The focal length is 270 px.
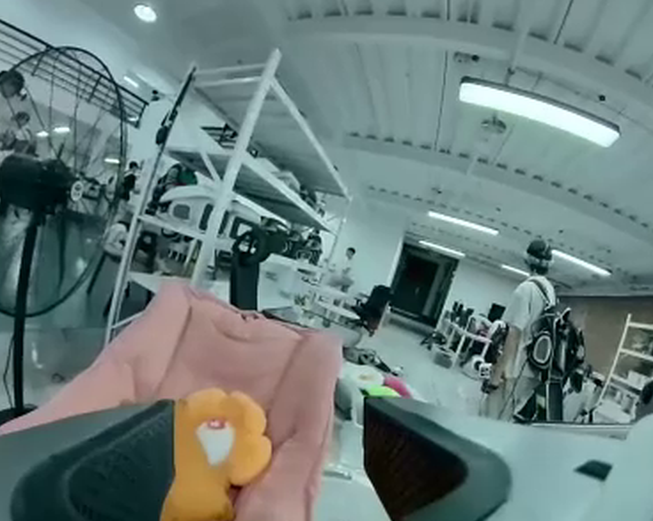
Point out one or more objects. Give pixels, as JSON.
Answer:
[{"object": "person", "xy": [534, 334]}]

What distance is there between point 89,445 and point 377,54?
2.653m

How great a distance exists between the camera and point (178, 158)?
1.351 metres

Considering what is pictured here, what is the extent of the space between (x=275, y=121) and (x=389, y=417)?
5.824 ft

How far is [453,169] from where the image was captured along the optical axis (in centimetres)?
318.9

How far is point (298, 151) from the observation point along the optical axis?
1954mm

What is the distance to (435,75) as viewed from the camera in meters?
2.009

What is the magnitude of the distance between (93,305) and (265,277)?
5.068 feet

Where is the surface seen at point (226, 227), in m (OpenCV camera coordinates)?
(-0.563, -0.191, 1.442)

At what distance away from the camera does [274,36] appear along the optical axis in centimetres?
178.7

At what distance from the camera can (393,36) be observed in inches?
59.67

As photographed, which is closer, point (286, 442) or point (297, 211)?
point (286, 442)

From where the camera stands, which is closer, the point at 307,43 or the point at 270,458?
the point at 270,458

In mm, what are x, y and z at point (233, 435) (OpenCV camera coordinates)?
(-221, 445, 573)

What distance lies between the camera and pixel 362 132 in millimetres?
3393

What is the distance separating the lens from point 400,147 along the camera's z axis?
3.373m

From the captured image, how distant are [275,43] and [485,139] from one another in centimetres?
198.4

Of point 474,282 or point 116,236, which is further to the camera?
point 474,282
